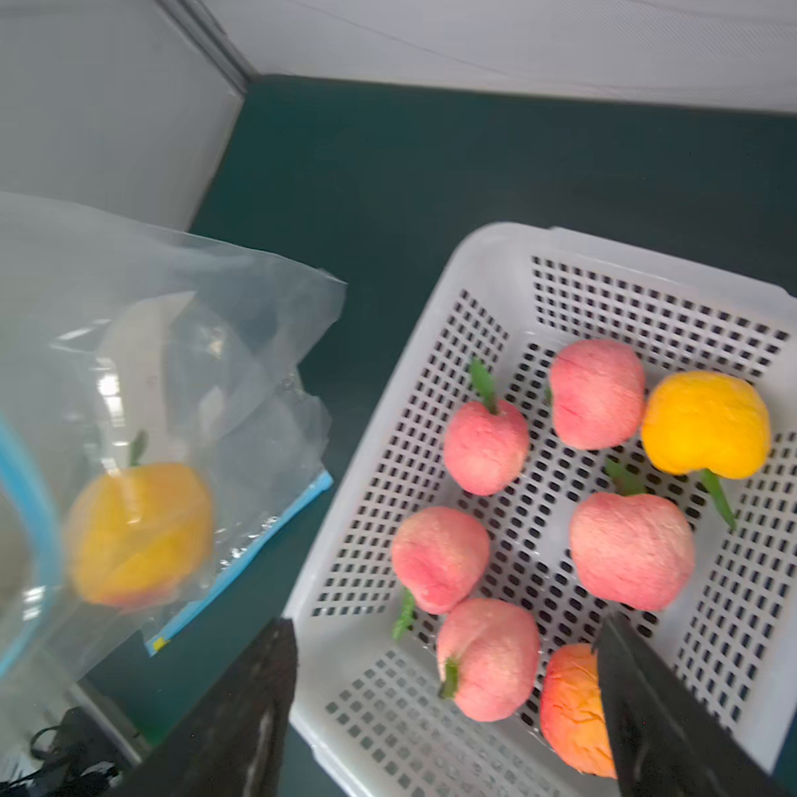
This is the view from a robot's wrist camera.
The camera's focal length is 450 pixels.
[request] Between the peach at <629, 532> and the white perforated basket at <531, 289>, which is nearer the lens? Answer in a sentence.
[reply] The nearer to the camera, of the white perforated basket at <531, 289> and the peach at <629, 532>, is the peach.
